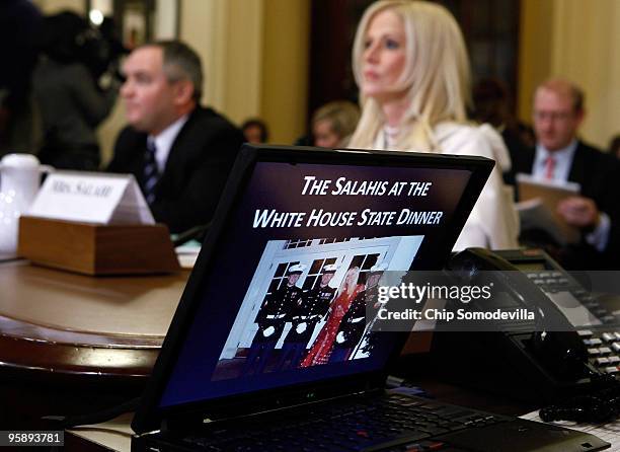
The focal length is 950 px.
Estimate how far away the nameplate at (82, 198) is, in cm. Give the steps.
Edges: (25, 214), (155, 222)
True span ≈ 24.9 cm
Span in pixels = √((155 − 25)² + (222 − 214)²) = 130 px
Distance from the camera = focal length × true span ÷ span in pixels = 950 × 24.9 ÷ 130 = 182.0 cm
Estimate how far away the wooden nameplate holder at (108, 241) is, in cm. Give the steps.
Edges: (17, 243), (176, 253)
True span ≈ 28.5 cm
Span in pixels = √((176 − 17)² + (253 − 243)²) = 159 px
Distance from the camera = focal length × true span ÷ span in pixels = 950 × 28.5 ÷ 159 = 170.3 cm
